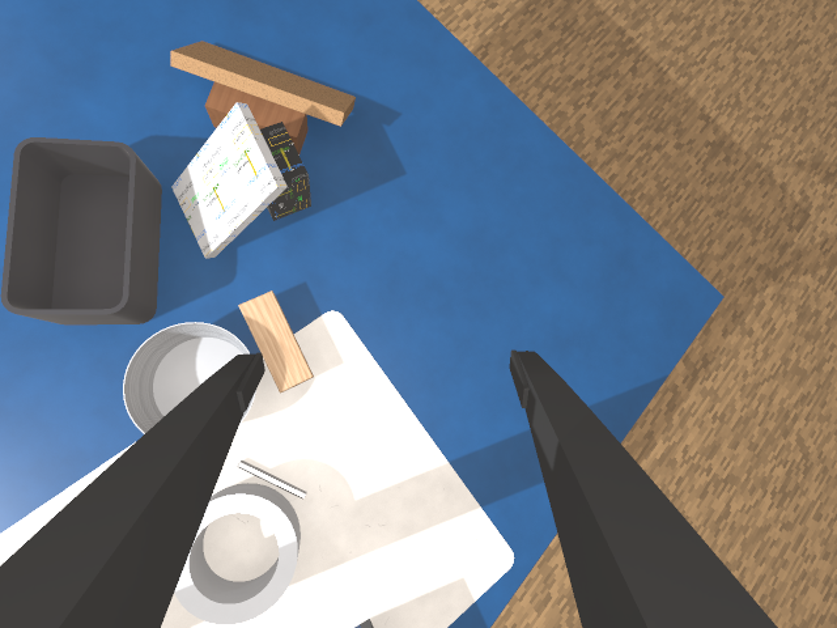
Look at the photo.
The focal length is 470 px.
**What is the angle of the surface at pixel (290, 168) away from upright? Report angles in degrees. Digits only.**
90

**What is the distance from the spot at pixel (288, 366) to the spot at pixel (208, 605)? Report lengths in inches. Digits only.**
8.5

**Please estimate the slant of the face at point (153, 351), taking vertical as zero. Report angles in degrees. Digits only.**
12

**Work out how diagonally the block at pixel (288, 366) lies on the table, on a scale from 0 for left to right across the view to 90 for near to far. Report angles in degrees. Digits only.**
63

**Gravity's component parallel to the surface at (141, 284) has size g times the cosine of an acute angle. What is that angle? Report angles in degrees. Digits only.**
0

